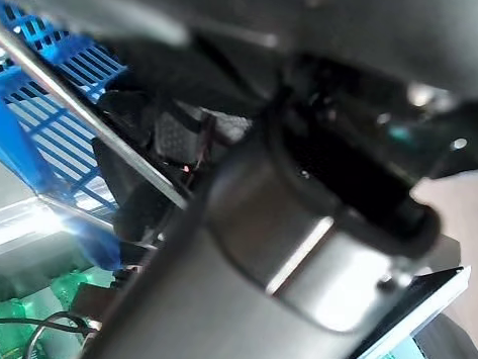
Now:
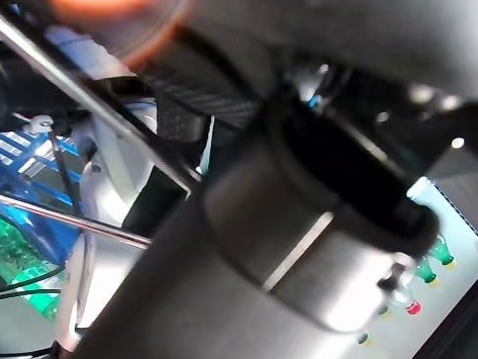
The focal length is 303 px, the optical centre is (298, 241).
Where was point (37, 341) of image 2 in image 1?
out of view
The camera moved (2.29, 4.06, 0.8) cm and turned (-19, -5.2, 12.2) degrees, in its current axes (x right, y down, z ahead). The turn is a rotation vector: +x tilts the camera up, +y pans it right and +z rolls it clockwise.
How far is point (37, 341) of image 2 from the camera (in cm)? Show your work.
Match in image 1: out of view, so can't triangulate
Estimated depth ≈ 63.8 cm
